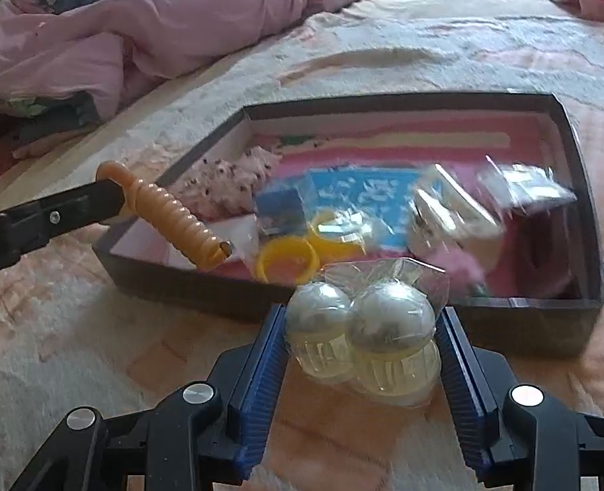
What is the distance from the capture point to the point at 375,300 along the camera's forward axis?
10.3cm

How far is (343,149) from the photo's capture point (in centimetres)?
34.3

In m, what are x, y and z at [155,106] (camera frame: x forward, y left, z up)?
(0.640, 0.258, 0.232)

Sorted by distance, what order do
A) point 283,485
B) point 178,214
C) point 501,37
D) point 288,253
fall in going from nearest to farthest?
point 283,485, point 178,214, point 288,253, point 501,37

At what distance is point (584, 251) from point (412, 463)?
121 millimetres

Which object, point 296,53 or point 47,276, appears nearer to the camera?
point 47,276

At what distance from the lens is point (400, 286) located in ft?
0.346

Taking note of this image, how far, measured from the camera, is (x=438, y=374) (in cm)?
10.6

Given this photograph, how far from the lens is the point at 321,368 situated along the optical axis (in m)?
0.113

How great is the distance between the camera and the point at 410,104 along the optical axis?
0.332 metres

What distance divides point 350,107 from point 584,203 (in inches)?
9.35

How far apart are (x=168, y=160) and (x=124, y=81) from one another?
40.5cm

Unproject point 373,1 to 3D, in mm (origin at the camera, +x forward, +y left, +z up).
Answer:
(940, -174, 654)

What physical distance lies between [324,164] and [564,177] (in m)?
0.188

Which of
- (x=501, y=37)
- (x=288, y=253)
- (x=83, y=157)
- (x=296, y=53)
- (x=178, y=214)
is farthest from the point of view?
(x=296, y=53)

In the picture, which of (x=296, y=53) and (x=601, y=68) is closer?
(x=601, y=68)

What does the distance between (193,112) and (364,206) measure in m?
0.363

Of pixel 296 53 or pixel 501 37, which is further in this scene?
pixel 296 53

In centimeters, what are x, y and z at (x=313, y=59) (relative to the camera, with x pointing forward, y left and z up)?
(57.8, -1.2, 28.4)

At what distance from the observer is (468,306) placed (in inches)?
5.84

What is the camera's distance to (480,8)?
66.1 cm

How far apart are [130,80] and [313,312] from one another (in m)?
0.791

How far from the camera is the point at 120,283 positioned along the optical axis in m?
0.270
